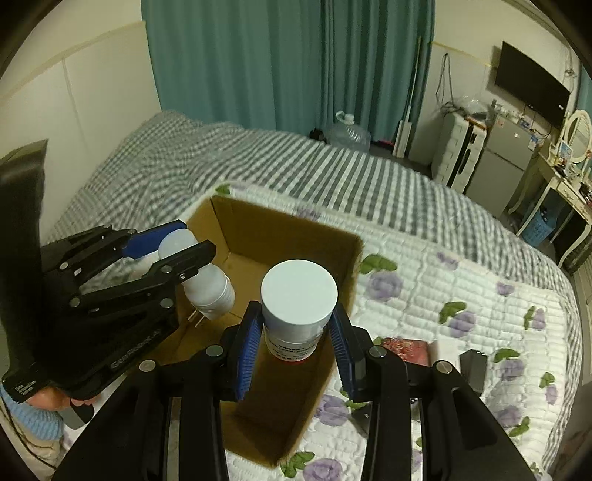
In this picture, how far from the camera is pixel (318, 135)?

189.2 centimeters

In this picture, how far from the camera is pixel (300, 190)?

39.0 centimeters

In this picture, how far from the camera is pixel (175, 320)?

10.0 centimeters

